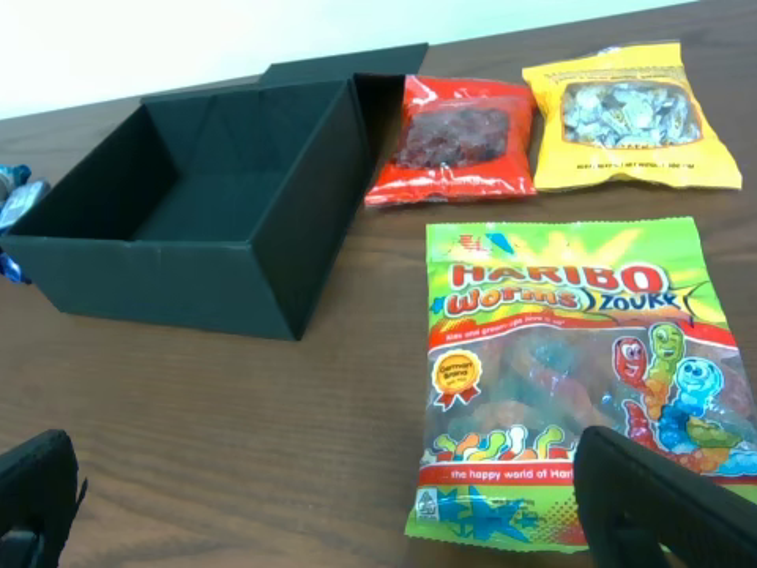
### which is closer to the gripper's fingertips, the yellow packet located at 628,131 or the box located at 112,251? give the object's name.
The box.

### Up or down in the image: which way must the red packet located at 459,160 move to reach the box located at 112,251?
Down.

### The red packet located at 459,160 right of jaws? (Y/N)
Y.

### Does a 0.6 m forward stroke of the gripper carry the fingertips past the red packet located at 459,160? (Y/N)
Y.

